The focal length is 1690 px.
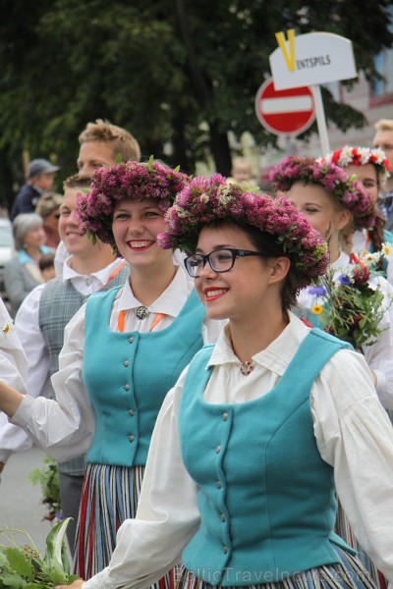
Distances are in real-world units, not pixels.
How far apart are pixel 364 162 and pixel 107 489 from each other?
3110 millimetres

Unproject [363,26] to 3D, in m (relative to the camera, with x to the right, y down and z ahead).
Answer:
(2.53, -4.09, 25.67)

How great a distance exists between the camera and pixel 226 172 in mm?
26612

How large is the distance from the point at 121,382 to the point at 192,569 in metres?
1.61

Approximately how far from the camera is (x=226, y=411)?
457 centimetres

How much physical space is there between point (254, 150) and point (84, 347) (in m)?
24.2

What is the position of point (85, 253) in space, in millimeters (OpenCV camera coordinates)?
(-514, -190, 7851)

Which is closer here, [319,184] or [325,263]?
[325,263]

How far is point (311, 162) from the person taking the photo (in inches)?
302

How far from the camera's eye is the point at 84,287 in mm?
7741

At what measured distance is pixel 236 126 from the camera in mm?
25491

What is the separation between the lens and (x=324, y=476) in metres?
4.46

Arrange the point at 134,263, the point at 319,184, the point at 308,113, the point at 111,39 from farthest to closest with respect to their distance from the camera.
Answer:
the point at 111,39 → the point at 308,113 → the point at 319,184 → the point at 134,263

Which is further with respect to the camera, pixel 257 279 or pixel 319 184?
pixel 319 184

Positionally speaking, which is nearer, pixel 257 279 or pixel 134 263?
pixel 257 279

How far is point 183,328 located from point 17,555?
1417 millimetres

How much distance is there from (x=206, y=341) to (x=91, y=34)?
18.8 metres

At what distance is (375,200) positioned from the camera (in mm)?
8383

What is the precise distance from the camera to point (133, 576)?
4.70 metres

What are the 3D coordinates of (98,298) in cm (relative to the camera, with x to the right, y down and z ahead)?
(-38, 2, 663)

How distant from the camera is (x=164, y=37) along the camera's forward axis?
24151 millimetres

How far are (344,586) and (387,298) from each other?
294 cm

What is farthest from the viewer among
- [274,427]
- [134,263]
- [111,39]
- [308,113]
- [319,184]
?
[111,39]
